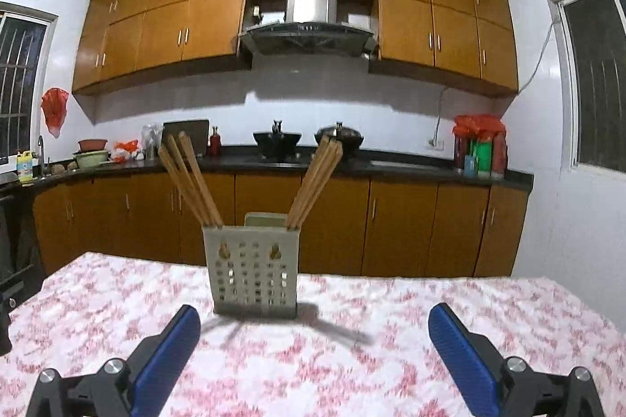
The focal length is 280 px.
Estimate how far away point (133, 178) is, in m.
1.50
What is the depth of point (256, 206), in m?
1.55
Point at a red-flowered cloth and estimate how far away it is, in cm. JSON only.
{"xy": [335, 411], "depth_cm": 24.4}
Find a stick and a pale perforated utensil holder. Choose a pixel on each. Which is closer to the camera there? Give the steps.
Stick: pixel (205, 192), depth ≈ 32.3 cm
Pale perforated utensil holder: pixel (252, 259), depth ≈ 36.8 cm
Depths: 32.3 < 36.8
Closer to the camera: stick
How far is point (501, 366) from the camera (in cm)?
6.7
